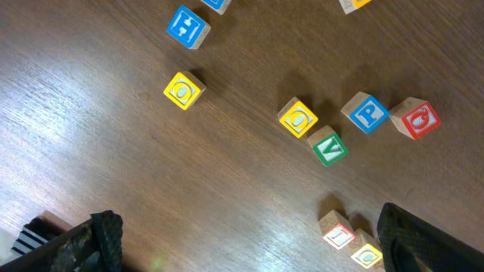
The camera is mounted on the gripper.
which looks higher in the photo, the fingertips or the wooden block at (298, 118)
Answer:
the wooden block at (298, 118)
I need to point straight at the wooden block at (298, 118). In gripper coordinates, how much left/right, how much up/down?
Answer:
6.0cm to the right, 2.6cm down
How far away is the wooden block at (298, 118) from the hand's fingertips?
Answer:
18.5cm
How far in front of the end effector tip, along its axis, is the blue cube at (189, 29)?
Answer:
19.4cm
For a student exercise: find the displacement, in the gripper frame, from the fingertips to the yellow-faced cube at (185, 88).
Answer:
6.0cm to the left, 0.3cm up, 18.7cm forward
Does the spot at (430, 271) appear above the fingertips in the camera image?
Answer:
no
